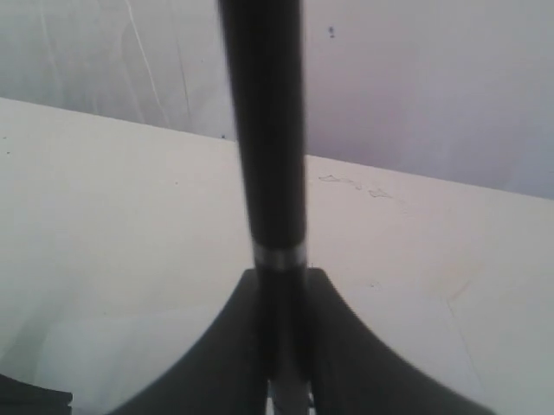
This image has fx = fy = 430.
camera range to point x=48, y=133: 45.8 centimeters
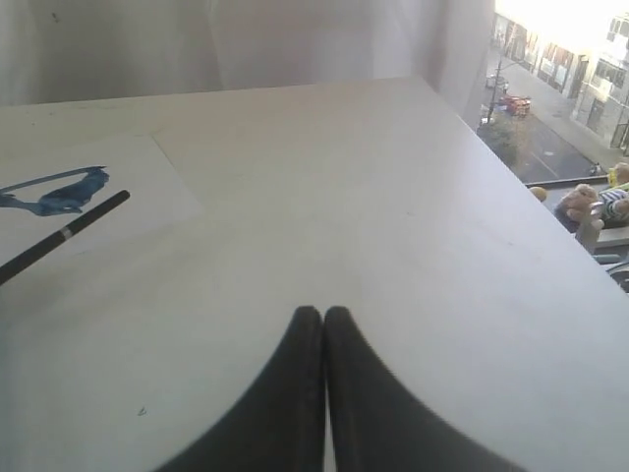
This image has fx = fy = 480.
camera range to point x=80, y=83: 73.3 centimeters
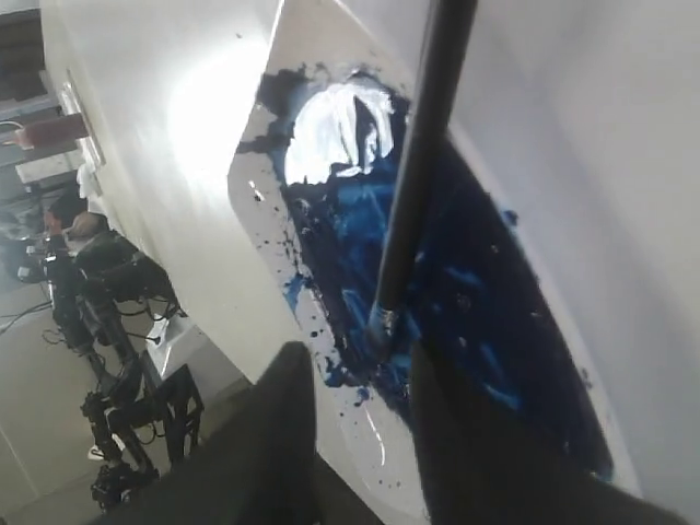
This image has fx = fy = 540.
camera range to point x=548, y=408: 19.0 centimeters
